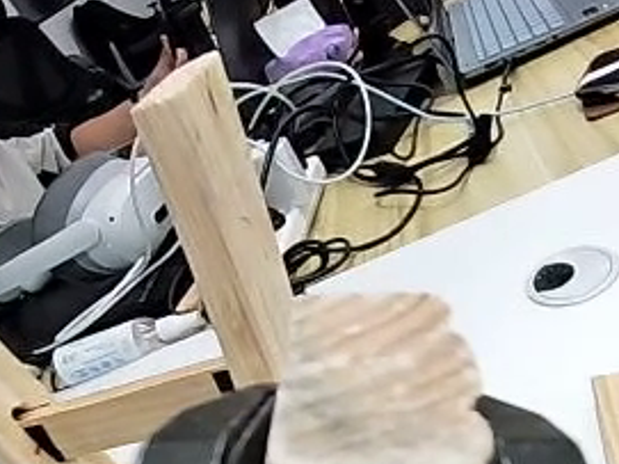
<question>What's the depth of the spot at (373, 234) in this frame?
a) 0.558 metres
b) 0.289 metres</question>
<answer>a</answer>
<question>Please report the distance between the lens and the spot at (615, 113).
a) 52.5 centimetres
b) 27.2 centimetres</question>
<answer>a</answer>
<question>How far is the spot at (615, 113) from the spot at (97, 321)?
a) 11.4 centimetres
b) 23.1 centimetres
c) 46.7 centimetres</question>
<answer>c</answer>
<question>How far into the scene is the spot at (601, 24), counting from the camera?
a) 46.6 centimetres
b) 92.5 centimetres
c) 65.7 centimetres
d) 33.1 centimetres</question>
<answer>c</answer>
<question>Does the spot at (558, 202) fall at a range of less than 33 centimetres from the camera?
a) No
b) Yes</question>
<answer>a</answer>
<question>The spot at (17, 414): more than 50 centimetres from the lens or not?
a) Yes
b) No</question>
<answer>b</answer>
